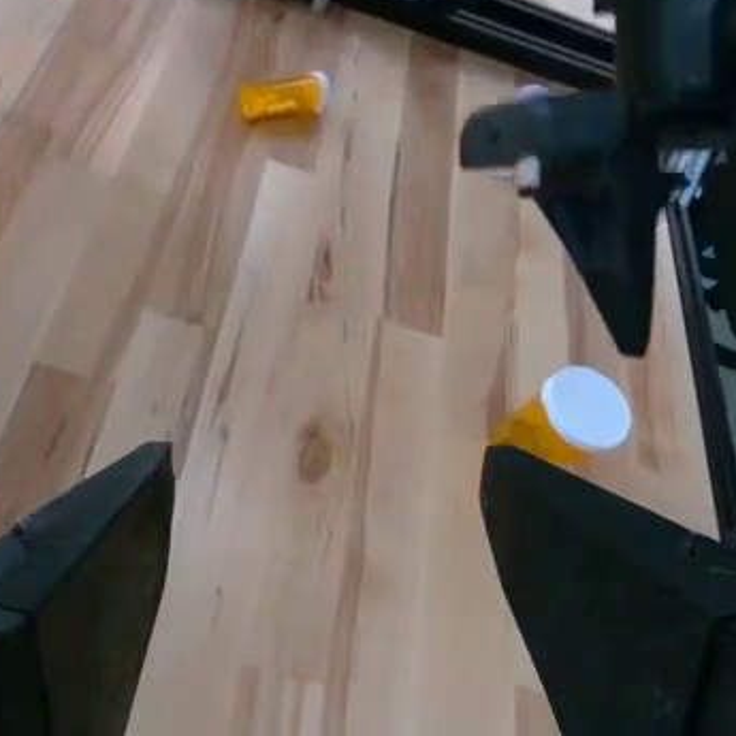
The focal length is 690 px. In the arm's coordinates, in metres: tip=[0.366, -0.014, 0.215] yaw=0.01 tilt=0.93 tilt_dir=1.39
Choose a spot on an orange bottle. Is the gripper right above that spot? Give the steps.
Orange bottle: at (280, 97)
Spot straight below the gripper: (176, 675)
Error right in the picture: about 0.042 m
Error up in the picture: about 0.370 m
Picture right, in the arm's axes = (cos(yaw), sin(yaw)) = (cos(0.01), sin(0.01)) = (1.000, 0.010)
Picture up, in the arm's axes = (-sin(yaw), cos(yaw)) = (-0.010, 1.000)
Move = error right * picture right + error up * picture up = 0.042 * (1.000, 0.010) + 0.370 * (-0.010, 1.000) = (0.038, 0.370) m
Goal = tip + move = (0.366, -0.014) + (0.038, 0.370) = (0.404, 0.356) m
Length of the move = sqrt(0.038^2 + 0.370^2) = 0.372 m
Lined up (within 0.02 m)? 0.372 >= 0.02, so no
